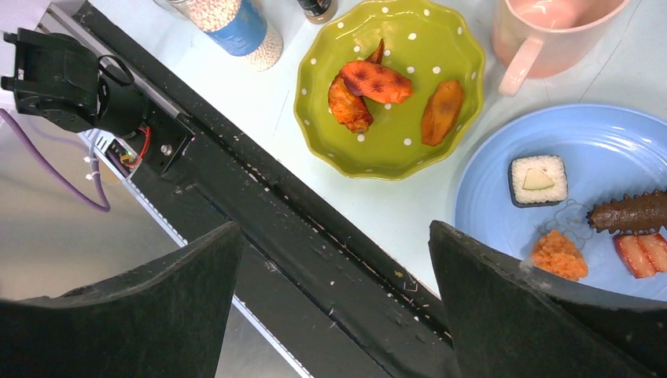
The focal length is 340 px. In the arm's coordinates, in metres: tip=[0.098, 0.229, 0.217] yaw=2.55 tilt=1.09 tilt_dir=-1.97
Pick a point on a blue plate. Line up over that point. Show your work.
Blue plate: at (607, 139)
Going straight down, the gripper lands at: (408, 240)
Offset right in the image ≈ 0.172 m
Offset up in the image ≈ 0.082 m
Image right, in the arm's axes = (cos(yaw), sin(yaw)) = (cos(2.55), sin(2.55)) = (-0.830, 0.558)
Image up, in the arm's axes = (-sin(yaw), cos(yaw)) = (-0.558, -0.830)
Move = offset right · image right + offset up · image up = 0.172 · (-0.830, 0.558) + 0.082 · (-0.558, -0.830) = (-0.189, 0.028) m
Goal = tip + move = (0.098, 0.229) + (-0.189, 0.028) = (-0.091, 0.257) m
Length of the move = √((-0.189)² + 0.028²) = 0.191 m
Lined up to begin with (within 0.02 m)? 0.191 ≥ 0.02, so no
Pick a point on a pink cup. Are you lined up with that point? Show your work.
Pink cup: at (547, 31)
Going straight down, the gripper lands at: (408, 240)
Offset right in the image ≈ 0.118 m
Offset up in the image ≈ 0.145 m
Image right, in the arm's axes = (cos(yaw), sin(yaw)) = (cos(2.55), sin(2.55)) = (-0.830, 0.558)
Image up, in the arm's axes = (-sin(yaw), cos(yaw)) = (-0.558, -0.830)
Move = offset right · image right + offset up · image up = 0.118 · (-0.830, 0.558) + 0.145 · (-0.558, -0.830) = (-0.179, -0.055) m
Goal = tip + move = (0.098, 0.229) + (-0.179, -0.055) = (-0.081, 0.174) m
Length of the move = √((-0.179)² + (-0.055)²) = 0.187 m
Lined up (within 0.02 m)? 0.187 ≥ 0.02, so no
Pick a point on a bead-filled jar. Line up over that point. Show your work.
Bead-filled jar: at (230, 20)
Going straight down, the gripper lands at: (408, 240)
Offset right in the image ≈ -0.147 m
Offset up in the image ≈ 0.212 m
Image right, in the arm's axes = (cos(yaw), sin(yaw)) = (cos(2.55), sin(2.55)) = (-0.830, 0.558)
Image up, in the arm's axes = (-sin(yaw), cos(yaw)) = (-0.558, -0.830)
Move = offset right · image right + offset up · image up = -0.147 · (-0.830, 0.558) + 0.212 · (-0.558, -0.830) = (0.004, -0.258) m
Goal = tip + move = (0.098, 0.229) + (0.004, -0.258) = (0.102, -0.029) m
Length of the move = √(0.004² + (-0.258)²) = 0.258 m
Lined up to begin with (within 0.02 m)? 0.258 ≥ 0.02, so no
